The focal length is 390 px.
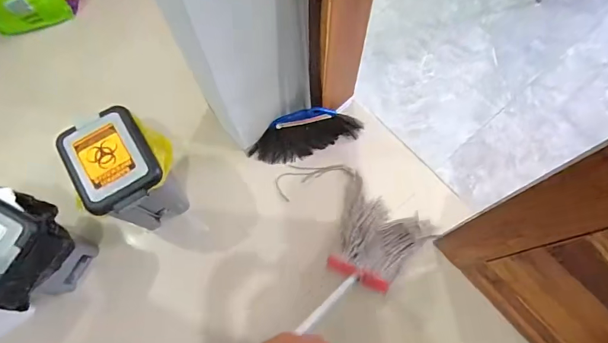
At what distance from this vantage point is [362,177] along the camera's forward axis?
131.3 centimetres

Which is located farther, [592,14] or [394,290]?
[592,14]

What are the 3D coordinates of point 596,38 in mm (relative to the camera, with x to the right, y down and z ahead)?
(1111, -503, 1465)

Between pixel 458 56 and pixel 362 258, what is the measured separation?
0.791 metres

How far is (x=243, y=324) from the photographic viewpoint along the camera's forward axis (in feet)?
3.847

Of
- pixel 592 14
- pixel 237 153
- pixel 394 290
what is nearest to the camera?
pixel 394 290

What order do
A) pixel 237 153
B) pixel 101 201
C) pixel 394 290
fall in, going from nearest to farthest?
pixel 101 201, pixel 394 290, pixel 237 153

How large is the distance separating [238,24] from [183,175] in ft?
1.744

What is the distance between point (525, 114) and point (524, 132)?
0.203 ft

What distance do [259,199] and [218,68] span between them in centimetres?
44.1

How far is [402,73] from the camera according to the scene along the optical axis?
141.0 centimetres

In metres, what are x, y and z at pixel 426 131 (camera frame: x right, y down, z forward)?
(0.433, -0.141, 1.358)

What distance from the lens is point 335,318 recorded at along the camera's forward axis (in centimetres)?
110.2

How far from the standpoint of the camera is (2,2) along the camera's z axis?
129.6cm

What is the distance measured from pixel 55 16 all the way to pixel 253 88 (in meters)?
0.923

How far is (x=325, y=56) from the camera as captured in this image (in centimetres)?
95.9

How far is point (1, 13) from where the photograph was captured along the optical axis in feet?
4.345

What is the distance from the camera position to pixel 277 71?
1090 millimetres

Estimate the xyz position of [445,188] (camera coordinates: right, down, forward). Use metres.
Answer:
(0.452, 0.054, 1.229)

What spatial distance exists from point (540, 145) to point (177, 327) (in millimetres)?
1301

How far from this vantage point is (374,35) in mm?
1481

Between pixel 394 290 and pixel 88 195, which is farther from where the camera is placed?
pixel 394 290

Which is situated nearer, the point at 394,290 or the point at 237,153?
the point at 394,290
